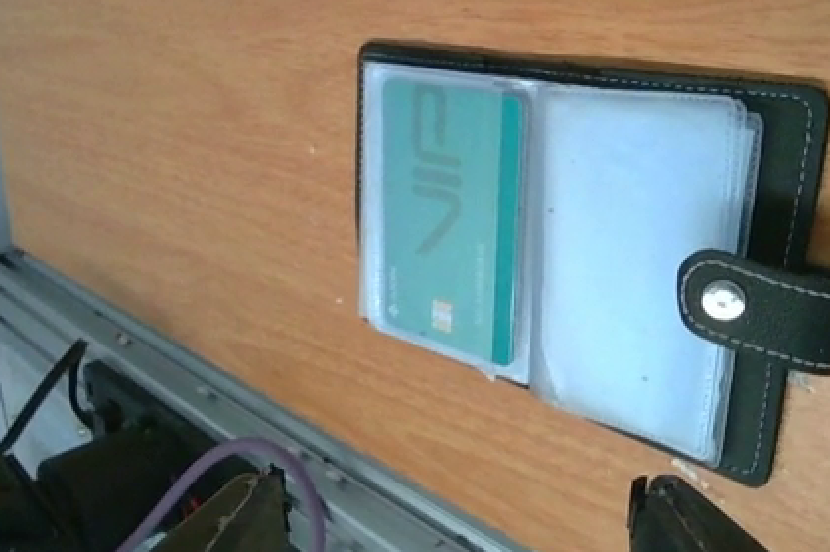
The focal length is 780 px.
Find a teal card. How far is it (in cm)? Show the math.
Location: (451, 136)
Edge pixels: (453, 88), (453, 348)
Apparent size = 348 - 88 = 260 px
Physical size ≈ 8.5 cm
Depth = focal length * physical size / apparent size = 780 * 8.5 / 260 = 25.5 cm
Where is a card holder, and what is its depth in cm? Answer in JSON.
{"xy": [751, 314], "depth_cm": 17.2}
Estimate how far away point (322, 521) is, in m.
0.35
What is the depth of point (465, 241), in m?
0.24
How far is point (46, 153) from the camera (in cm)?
49.3
